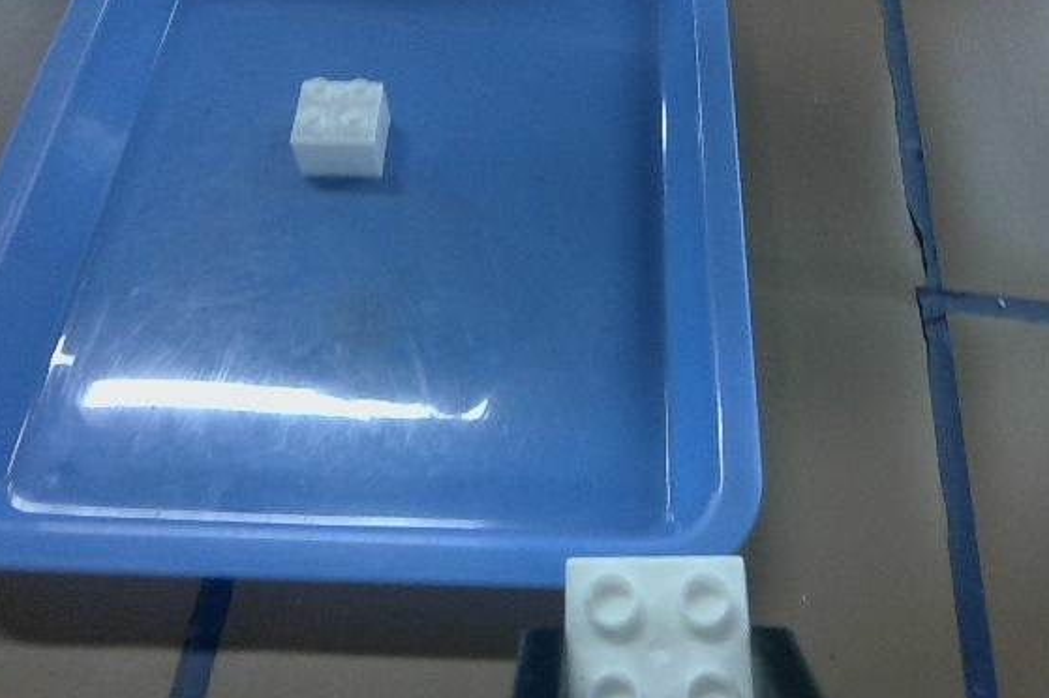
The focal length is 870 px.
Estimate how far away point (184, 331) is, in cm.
30.4
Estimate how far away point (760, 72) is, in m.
0.382
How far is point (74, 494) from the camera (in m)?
0.274
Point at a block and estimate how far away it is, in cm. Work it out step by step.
Location: (657, 631)
Endpoints: (567, 655), (749, 652)
Apparent size = √((749 − 567)² + (655 − 652)²) = 182 px
Physical size ≈ 3.0 cm
Depth = focal length × physical size / apparent size = 870 × 3.0 / 182 = 14.3 cm
